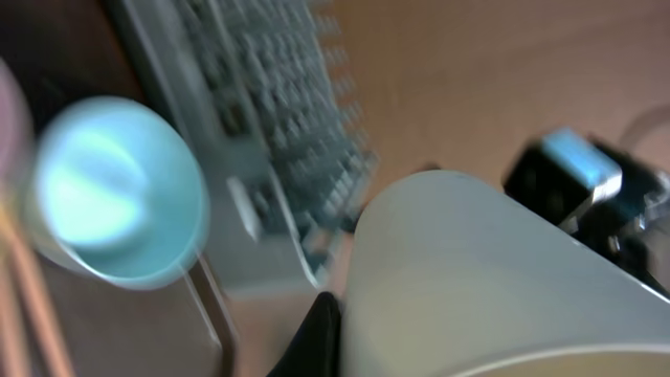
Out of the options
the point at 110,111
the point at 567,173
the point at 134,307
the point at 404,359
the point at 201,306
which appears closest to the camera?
the point at 404,359

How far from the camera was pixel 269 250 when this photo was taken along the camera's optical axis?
0.33 m

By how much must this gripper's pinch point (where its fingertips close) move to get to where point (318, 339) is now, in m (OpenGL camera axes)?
(-0.003, 0.004, 0.028)

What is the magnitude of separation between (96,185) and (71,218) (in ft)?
0.10

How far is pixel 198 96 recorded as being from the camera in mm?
283

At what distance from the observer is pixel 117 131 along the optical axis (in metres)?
0.24

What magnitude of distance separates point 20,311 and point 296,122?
435 mm

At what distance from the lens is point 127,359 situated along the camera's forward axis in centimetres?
24.8

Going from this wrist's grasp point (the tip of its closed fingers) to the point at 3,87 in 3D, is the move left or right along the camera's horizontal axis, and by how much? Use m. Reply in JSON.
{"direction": "left", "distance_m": 0.156}

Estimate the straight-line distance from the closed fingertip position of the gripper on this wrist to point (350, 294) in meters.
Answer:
0.01

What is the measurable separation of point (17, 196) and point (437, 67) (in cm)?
80.0

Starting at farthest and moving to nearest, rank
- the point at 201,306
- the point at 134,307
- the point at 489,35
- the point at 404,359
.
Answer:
the point at 489,35 > the point at 201,306 > the point at 134,307 > the point at 404,359

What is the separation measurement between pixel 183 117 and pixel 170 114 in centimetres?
1.3

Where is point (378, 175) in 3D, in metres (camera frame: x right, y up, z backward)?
(0.116, 0.039, -0.961)

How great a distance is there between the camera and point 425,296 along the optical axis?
0.226ft

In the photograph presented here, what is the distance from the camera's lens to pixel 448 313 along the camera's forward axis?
63 mm

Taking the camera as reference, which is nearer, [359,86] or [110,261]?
[110,261]

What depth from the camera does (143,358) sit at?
0.854ft

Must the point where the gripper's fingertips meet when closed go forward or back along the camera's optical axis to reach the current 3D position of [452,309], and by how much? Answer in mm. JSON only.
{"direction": "back", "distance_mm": 32}

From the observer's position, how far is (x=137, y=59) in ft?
0.91

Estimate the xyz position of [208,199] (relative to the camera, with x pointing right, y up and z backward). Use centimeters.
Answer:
(-12.1, -1.0, -31.9)

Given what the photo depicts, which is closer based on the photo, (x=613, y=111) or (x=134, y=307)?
(x=134, y=307)

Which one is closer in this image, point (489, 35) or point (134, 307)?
point (134, 307)

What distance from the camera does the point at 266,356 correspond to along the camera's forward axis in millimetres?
416

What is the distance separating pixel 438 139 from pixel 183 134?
724 mm

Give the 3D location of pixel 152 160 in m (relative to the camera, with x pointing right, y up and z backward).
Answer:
(-0.148, 0.023, -0.271)

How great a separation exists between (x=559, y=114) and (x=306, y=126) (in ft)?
2.10
